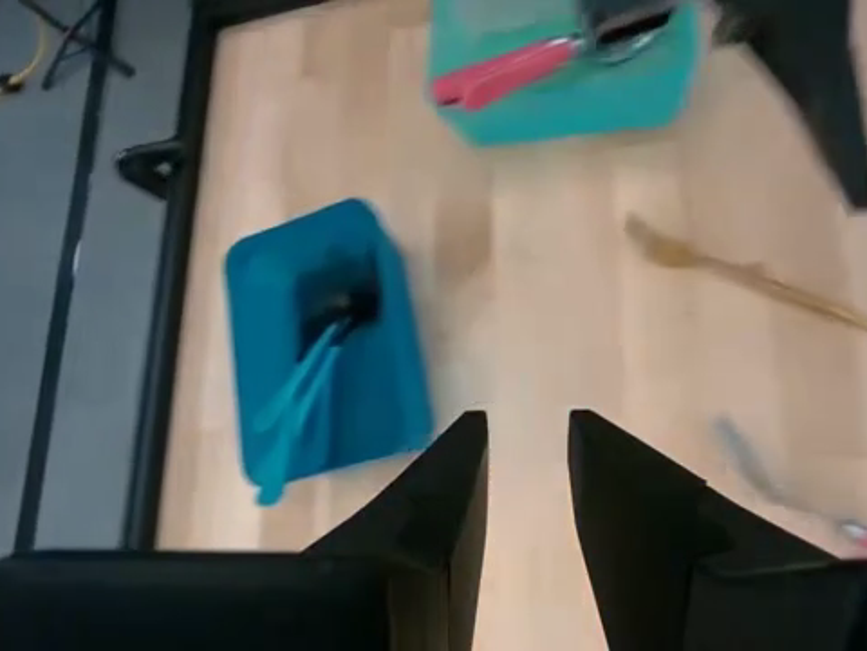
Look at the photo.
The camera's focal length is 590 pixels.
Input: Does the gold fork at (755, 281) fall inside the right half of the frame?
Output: Yes
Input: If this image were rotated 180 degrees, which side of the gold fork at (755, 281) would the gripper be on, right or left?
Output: Right
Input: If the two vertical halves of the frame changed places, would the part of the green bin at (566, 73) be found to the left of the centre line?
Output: Yes
